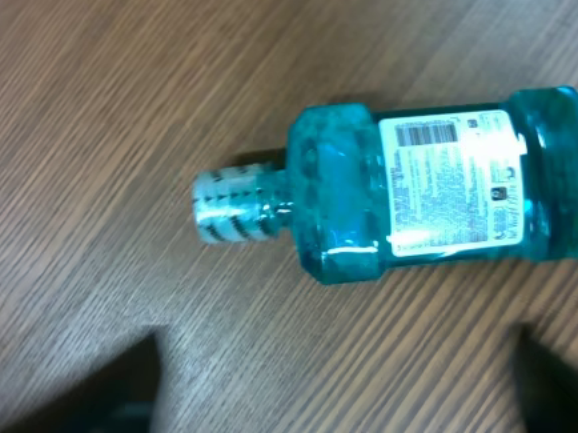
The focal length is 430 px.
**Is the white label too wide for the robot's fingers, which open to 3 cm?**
yep

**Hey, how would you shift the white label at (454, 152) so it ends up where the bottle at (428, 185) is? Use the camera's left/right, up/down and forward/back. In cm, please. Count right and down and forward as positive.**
-1.1, 1.3, -0.1

